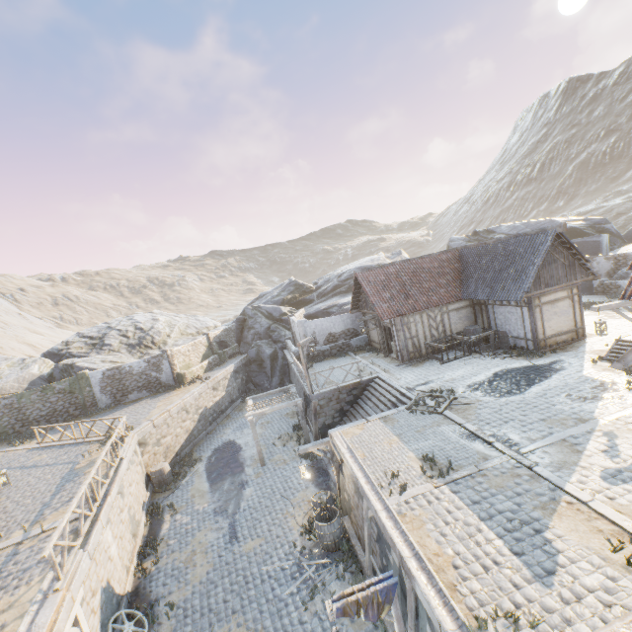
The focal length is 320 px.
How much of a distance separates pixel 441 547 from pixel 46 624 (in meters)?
8.93

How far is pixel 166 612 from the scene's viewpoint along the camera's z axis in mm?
10117

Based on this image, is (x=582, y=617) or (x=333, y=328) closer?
(x=582, y=617)

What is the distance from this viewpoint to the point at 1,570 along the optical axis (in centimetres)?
930

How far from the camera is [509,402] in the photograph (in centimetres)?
1209

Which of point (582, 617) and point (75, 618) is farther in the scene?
point (75, 618)

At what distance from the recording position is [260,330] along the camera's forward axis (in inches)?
1273

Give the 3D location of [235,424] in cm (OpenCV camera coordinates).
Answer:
(-616, 828, 2420)

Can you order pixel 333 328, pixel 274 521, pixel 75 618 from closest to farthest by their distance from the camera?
1. pixel 75 618
2. pixel 274 521
3. pixel 333 328

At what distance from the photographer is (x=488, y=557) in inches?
253

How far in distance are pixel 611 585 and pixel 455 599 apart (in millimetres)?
2639

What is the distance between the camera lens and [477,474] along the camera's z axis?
345 inches

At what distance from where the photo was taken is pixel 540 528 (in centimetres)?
679

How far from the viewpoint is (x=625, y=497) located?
7066mm

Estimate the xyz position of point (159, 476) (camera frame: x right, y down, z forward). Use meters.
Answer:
(-8.71, 8.93, 17.58)

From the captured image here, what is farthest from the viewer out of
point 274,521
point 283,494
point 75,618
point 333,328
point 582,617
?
point 333,328

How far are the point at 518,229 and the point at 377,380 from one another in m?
26.5

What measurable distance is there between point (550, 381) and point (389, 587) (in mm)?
10693

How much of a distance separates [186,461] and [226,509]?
20.4ft

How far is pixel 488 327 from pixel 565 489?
1277 centimetres

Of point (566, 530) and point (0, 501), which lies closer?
point (566, 530)

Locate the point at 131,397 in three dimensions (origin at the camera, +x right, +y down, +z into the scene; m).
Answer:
(-14.60, 6.46, 25.05)

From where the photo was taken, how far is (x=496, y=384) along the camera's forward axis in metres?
13.8
